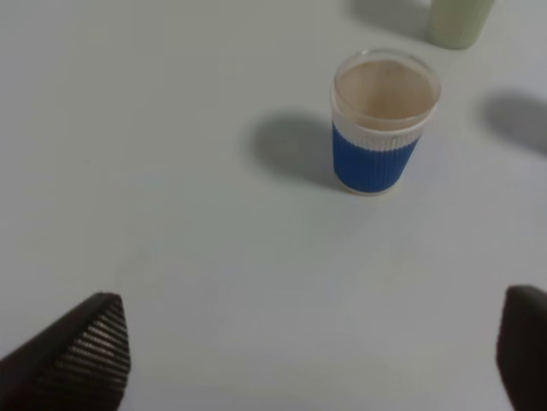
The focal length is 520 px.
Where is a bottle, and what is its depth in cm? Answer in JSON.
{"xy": [456, 20], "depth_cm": 30.5}
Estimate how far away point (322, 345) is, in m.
0.224
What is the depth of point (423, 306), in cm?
23.3
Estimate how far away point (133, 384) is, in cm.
21.7
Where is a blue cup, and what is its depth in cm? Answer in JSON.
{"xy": [373, 145], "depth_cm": 22.8}
